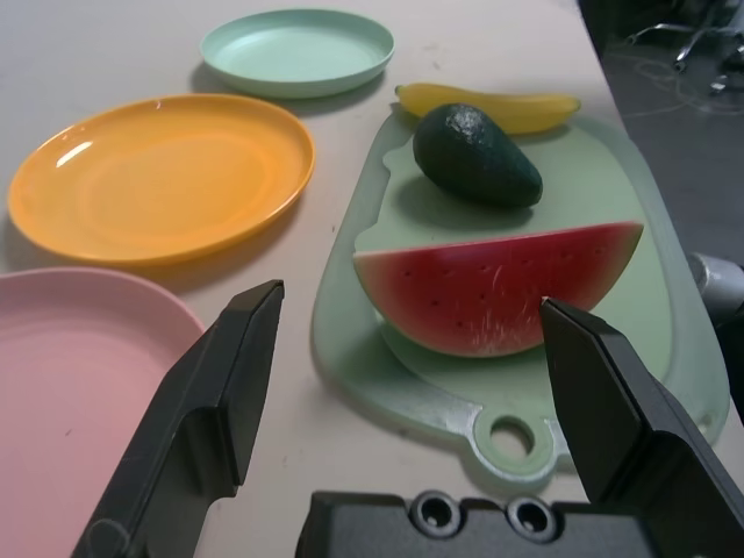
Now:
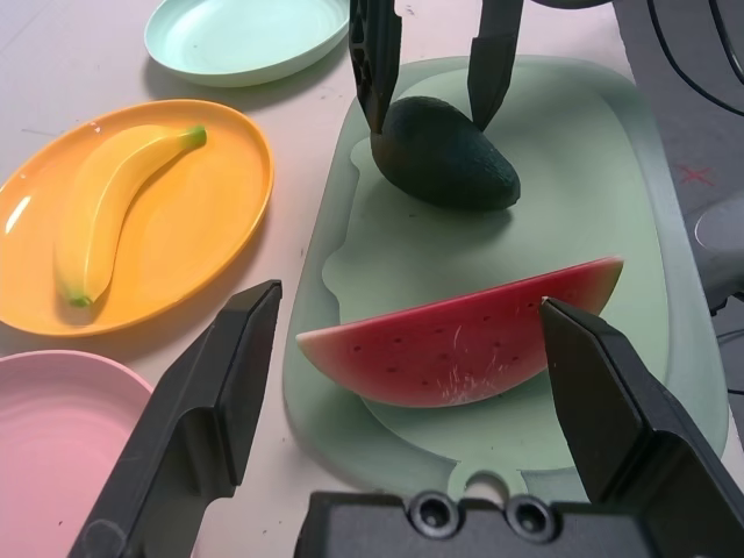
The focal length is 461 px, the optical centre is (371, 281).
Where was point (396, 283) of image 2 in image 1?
hidden
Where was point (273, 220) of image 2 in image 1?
[307, 201]
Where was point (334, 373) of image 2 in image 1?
[381, 298]
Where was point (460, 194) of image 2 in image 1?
[487, 191]
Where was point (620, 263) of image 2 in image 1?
[640, 227]
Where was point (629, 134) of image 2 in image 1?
[629, 172]
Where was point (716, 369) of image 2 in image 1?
[714, 355]
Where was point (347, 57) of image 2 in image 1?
[381, 90]
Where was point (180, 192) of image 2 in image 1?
[222, 168]
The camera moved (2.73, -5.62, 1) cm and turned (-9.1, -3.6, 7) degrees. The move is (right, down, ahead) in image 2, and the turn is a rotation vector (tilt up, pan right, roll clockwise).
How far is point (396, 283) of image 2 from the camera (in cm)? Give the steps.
In image 1: hidden, so can't triangulate
Estimated depth: about 23.6 cm
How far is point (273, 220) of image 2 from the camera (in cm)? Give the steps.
In image 1: (307, 201)
Lens distortion: small
With the camera's turn undone = (307, 201) rotated by (9.1, 3.6, -7) degrees = (320, 131)
Parallax in y = 131 - 220 = -89 px
Pixels from centre = 131 - 281 = -150 px
Depth = (focal length * move down - pixels from centre * move ahead) / parallax = (461 * (-5.62) - (-150) * 1) / (-89) = (-2590.82 - (-150)) / (-89) = -2440.82 / (-89) = 27.4 cm
